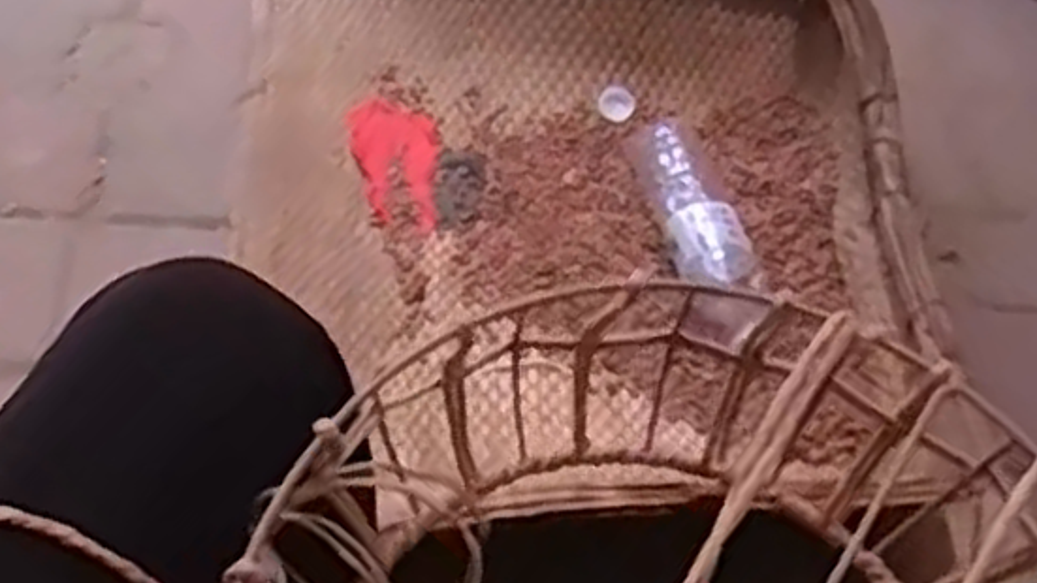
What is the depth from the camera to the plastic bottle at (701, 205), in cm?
110.1
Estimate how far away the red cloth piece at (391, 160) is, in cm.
115.1
